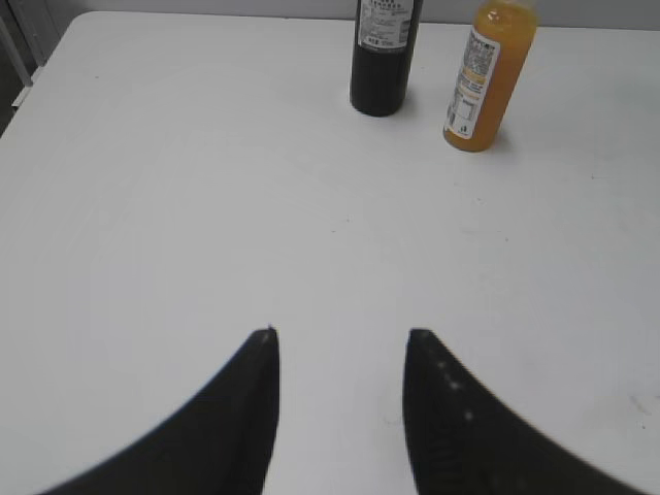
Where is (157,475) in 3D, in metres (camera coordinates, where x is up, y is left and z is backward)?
(-0.030, 0.022, -0.064)

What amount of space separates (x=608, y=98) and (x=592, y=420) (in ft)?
1.321

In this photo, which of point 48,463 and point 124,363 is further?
point 124,363

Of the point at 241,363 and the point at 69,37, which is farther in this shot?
the point at 69,37

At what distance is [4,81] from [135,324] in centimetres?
42.2

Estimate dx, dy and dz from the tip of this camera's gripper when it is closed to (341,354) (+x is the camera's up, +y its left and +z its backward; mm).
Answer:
(-56, -4, -250)

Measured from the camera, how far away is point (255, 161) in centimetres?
49.4

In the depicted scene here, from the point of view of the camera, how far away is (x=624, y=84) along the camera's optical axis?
61.5cm

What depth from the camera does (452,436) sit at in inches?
3.16

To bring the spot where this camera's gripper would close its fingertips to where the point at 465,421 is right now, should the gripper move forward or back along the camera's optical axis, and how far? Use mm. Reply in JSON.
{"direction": "back", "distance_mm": 40}

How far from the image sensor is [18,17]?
617mm

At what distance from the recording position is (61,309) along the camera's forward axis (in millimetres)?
380

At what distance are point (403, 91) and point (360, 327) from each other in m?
0.279

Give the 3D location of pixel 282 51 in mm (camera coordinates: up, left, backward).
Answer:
(222, 62, -618)

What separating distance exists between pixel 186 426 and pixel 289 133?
1.523 ft

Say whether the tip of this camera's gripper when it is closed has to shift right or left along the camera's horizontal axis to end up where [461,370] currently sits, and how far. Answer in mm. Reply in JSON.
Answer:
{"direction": "right", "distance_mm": 22}

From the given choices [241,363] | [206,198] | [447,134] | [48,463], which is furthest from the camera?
[447,134]

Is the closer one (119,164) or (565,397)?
(565,397)

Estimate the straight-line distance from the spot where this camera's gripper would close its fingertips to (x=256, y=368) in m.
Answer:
0.030

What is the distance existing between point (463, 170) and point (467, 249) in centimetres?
10.0

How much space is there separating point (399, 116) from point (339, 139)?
0.258ft

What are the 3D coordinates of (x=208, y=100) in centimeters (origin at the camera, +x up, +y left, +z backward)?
(14.3, 13.4, -54.8)

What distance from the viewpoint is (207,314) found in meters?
0.384

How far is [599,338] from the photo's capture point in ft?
1.282

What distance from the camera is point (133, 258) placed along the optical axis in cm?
41.3

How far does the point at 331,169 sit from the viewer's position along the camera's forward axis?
0.493 metres

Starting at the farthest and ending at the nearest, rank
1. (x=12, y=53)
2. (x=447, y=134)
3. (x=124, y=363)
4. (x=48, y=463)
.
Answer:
(x=12, y=53) → (x=447, y=134) → (x=124, y=363) → (x=48, y=463)
